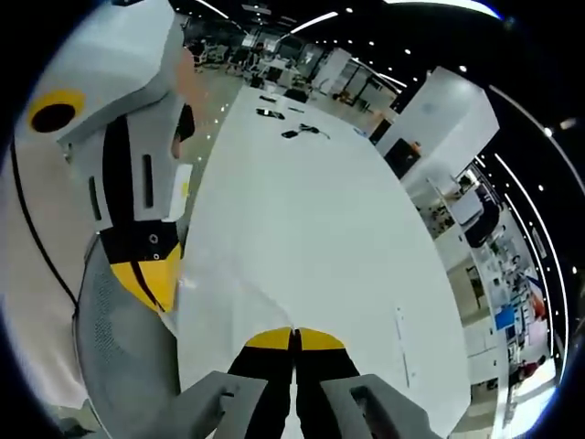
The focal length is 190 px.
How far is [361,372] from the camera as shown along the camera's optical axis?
14.10 inches

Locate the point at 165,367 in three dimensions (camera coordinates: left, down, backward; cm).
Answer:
(21.8, 22.6, -21.9)

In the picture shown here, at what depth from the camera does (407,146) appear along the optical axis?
210.9 centimetres

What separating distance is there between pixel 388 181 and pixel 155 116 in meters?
1.261

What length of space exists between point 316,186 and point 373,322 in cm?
49.3

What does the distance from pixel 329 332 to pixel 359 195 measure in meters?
0.595

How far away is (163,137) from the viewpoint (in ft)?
0.207

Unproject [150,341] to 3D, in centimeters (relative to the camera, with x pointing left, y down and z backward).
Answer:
(23.7, 17.6, -21.8)

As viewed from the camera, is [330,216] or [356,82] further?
[356,82]

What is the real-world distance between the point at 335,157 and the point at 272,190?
50.8cm

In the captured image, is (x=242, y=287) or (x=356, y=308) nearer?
(x=242, y=287)

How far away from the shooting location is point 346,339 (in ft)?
1.307

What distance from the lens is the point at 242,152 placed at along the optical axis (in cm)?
62.7

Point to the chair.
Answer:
(118, 347)

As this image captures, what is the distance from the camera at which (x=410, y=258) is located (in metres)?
0.708

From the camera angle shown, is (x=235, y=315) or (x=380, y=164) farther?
(x=380, y=164)

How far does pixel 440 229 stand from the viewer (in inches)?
117.75

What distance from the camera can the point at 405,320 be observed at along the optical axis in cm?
50.6
